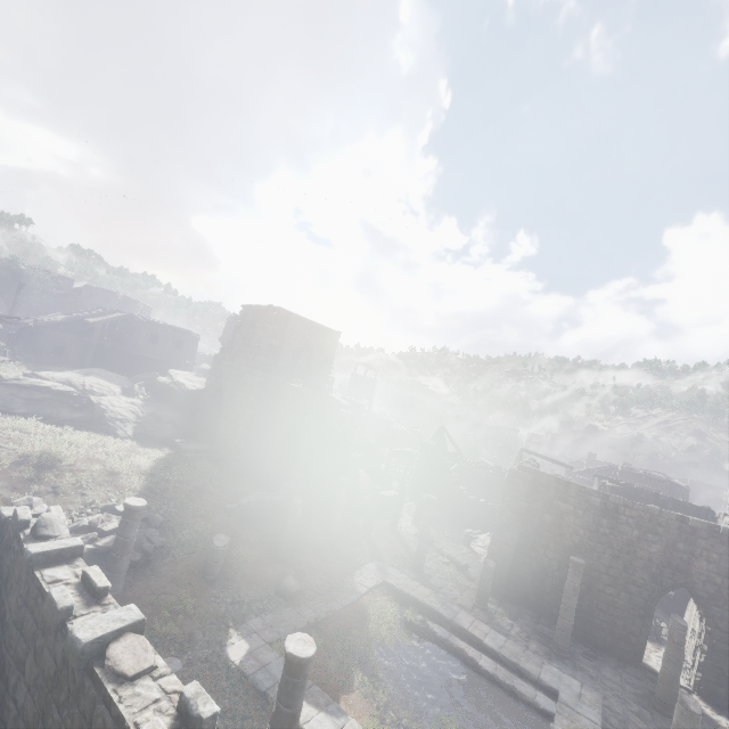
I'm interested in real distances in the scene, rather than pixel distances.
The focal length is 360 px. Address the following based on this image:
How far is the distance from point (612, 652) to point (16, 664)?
71.3 feet

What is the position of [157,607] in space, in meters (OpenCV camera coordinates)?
(-6.40, 7.53, 11.28)

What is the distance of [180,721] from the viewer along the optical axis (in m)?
4.20

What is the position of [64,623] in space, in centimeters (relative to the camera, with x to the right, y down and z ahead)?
(-427, 369, 519)

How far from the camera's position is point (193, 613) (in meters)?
11.6

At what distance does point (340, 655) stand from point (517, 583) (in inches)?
456

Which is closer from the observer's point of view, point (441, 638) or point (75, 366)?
point (441, 638)

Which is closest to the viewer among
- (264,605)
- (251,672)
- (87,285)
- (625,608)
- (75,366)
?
(251,672)

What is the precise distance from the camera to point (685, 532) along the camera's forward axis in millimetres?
16156

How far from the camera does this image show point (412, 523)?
2728 cm

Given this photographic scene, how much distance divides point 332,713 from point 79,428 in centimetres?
1980

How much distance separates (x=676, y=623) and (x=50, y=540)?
783 inches

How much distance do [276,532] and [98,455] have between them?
29.7ft

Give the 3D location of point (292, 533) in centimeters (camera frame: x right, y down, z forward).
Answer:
(-314, 735, 1584)

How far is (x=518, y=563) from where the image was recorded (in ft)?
63.7

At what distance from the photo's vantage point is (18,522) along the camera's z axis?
7012 mm

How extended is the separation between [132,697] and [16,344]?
36.1 metres

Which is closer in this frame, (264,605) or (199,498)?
(264,605)

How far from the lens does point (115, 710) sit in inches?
165

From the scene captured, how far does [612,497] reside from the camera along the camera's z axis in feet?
58.3

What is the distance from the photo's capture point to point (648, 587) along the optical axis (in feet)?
54.0

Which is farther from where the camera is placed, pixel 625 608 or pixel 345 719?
pixel 625 608

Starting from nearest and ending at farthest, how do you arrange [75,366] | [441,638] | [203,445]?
[441,638]
[203,445]
[75,366]
